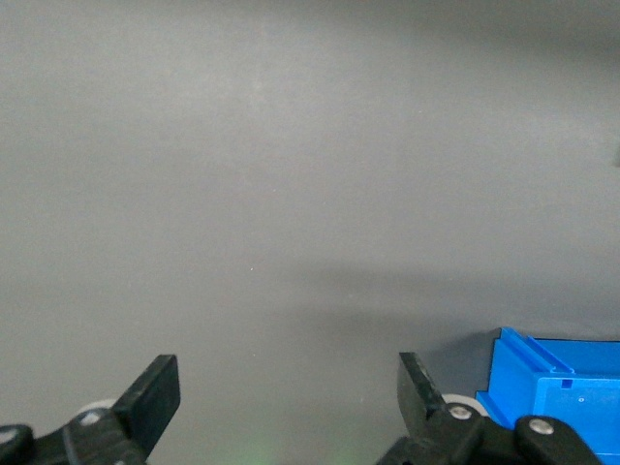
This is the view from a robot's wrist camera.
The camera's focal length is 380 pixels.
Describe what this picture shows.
A mostly bare grey surface is seen from above, with two black gripper fingers at the bottom edge and part of a blue plastic bin in the lower right corner.
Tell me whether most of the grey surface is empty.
Yes, most of the grey surface is empty.
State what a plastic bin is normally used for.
It is normally used for holding and storing small items.
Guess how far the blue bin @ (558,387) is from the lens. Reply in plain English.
Depth: 460 mm.
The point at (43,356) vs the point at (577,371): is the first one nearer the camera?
no
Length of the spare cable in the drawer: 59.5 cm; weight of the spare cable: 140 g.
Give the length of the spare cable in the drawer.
59.5 cm
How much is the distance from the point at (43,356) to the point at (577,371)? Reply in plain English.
approx 803 mm
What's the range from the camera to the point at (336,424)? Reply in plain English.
Close to 630 mm.
